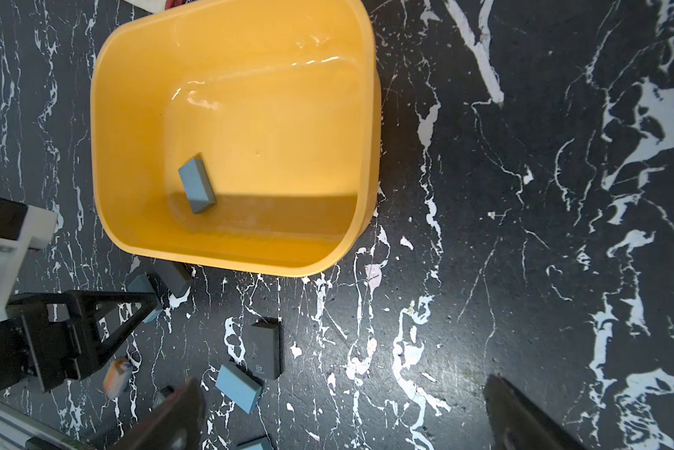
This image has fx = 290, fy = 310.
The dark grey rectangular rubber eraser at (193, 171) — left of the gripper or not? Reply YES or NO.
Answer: YES.
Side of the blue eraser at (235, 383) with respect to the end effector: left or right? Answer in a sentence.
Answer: From the hand's current position, the blue eraser at (235, 383) is to the left.
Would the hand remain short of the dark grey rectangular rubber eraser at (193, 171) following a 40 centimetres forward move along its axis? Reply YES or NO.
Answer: NO.
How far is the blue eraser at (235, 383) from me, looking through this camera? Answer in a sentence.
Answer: Along the camera's viewing axis, the blue eraser at (235, 383) is 27.0 centimetres out.
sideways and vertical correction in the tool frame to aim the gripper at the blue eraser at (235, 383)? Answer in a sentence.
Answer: The alignment correction needed for the blue eraser at (235, 383) in the gripper frame is 10.8 centimetres to the left and 15.4 centimetres down.
